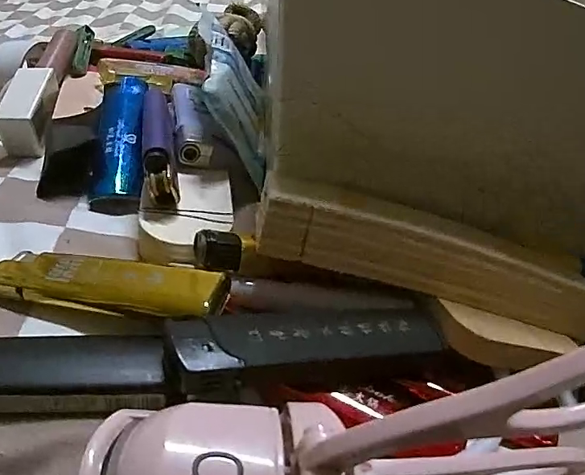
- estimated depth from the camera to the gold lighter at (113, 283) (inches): 5.1
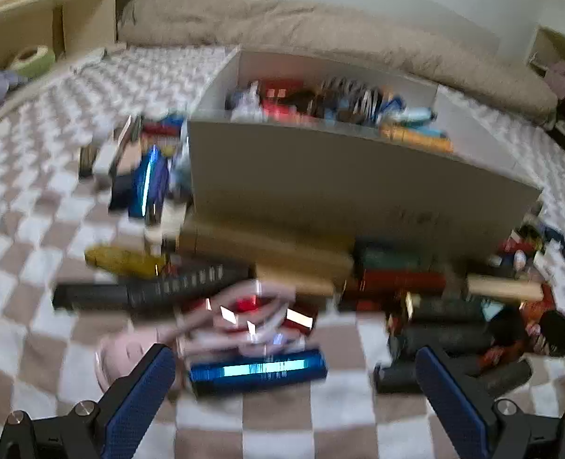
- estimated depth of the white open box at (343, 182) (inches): 7.6
